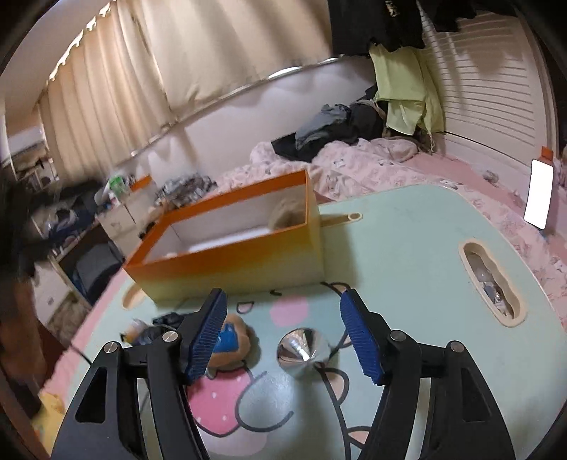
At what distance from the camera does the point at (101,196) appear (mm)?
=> Around 1398 millimeters
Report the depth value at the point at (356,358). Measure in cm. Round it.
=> Around 13 centimeters
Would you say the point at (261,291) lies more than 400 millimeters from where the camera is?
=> Nope
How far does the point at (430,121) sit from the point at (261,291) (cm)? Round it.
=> Around 98 centimeters
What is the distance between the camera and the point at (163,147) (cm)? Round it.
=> Around 138 centimeters
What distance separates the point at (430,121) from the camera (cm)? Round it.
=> Around 68 centimeters
